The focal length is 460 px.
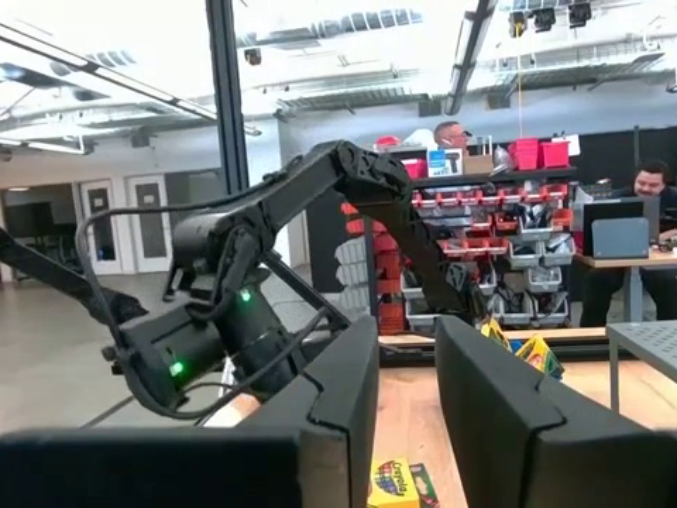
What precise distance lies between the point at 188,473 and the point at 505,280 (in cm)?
253.4

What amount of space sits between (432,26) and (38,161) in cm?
440.0

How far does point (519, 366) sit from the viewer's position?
75 mm

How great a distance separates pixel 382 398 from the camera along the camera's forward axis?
25.27 inches

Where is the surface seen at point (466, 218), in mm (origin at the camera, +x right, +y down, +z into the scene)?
(673, -189, 2365)

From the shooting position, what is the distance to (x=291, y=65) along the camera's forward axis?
445.5cm

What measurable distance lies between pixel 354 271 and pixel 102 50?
3.037 m

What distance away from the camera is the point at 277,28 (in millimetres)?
3756

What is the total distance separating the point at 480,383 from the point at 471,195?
239.1 centimetres

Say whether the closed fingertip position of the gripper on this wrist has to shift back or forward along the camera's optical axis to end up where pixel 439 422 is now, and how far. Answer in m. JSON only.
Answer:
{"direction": "forward", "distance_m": 0.450}

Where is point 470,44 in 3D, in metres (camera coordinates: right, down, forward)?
(0.980, -1.551, 3.324)

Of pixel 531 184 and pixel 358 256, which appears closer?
pixel 531 184

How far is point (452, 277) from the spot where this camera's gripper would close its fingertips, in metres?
0.613

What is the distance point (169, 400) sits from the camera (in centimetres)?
36.1

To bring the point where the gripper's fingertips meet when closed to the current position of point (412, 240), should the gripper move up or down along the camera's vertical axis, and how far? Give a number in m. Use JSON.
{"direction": "up", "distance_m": 0.038}

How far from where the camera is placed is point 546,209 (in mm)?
2281

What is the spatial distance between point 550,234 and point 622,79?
2.968 meters

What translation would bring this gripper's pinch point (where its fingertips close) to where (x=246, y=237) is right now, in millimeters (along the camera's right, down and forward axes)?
(-95, -33, 290)

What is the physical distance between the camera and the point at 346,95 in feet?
15.456

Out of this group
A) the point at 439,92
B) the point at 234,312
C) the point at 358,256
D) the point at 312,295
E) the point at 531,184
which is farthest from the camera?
the point at 439,92

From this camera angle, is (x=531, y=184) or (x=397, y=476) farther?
(x=531, y=184)

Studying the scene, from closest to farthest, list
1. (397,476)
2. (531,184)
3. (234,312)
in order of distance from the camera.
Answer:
(234,312) → (397,476) → (531,184)

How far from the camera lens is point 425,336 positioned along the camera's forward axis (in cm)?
86.6

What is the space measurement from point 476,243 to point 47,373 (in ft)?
9.821

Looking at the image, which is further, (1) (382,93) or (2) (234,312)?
(1) (382,93)

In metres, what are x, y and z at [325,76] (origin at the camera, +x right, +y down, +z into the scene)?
(-0.124, -1.745, 4.507)

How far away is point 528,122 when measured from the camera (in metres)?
4.412
